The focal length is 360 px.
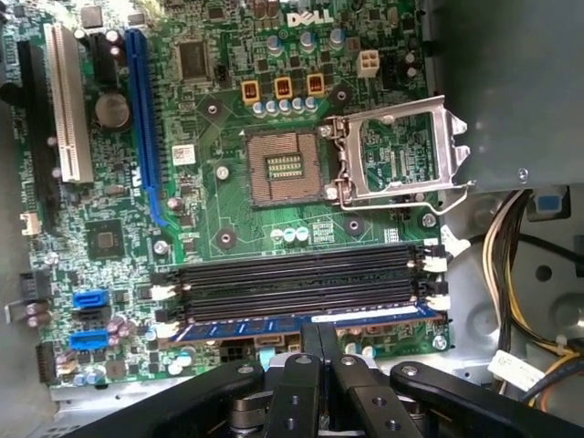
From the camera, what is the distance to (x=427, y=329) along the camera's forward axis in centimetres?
21.2

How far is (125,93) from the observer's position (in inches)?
8.10

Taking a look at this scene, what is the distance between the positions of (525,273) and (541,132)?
0.122 metres

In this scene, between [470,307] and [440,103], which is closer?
[440,103]

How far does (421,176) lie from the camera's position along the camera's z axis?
20.6 centimetres

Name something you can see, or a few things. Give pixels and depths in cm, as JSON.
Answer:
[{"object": "ram", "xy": [285, 325], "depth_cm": 19.5}, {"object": "white slot latches", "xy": [437, 302], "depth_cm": 19.2}]

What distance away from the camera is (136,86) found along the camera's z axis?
20.1 centimetres

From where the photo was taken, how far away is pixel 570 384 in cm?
17.9

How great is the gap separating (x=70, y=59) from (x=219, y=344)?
0.180 meters

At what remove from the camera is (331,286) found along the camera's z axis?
0.676 ft

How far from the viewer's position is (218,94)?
8.16 inches

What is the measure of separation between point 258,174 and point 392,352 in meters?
0.131

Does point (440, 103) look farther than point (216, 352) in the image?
No

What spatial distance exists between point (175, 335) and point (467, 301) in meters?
0.175

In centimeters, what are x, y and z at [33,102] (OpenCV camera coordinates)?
(-14.7, -6.9, 20.2)

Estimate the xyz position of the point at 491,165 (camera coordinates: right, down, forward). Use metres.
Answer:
(0.090, -0.026, 0.163)

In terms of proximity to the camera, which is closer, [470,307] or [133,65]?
[133,65]

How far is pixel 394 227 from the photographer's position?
208 millimetres
